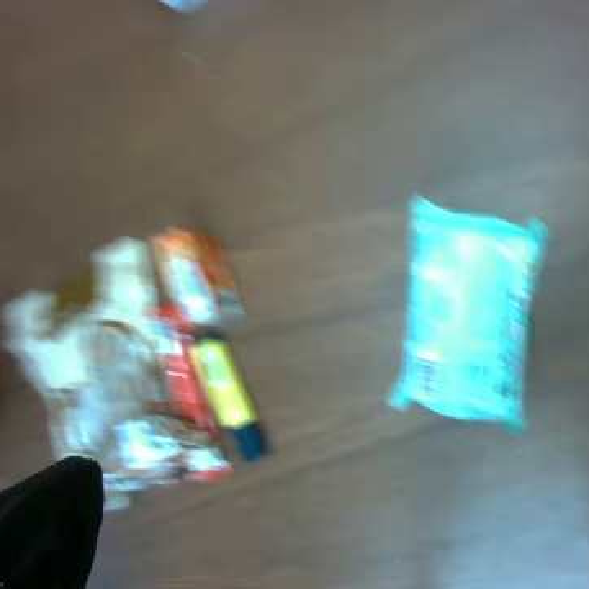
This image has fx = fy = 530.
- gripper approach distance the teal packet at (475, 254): 20.8 cm
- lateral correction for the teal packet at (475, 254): Right
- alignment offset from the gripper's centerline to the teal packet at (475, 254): 6.3 cm right / 3.3 cm down
